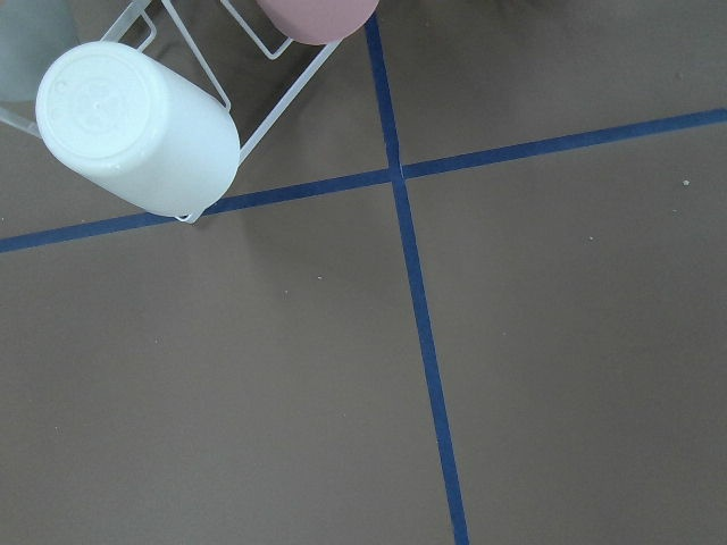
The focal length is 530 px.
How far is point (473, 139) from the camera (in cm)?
37.4
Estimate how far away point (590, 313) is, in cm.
37.0
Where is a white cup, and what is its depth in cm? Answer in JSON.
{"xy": [122, 119], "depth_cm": 21.8}
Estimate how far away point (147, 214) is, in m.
0.383
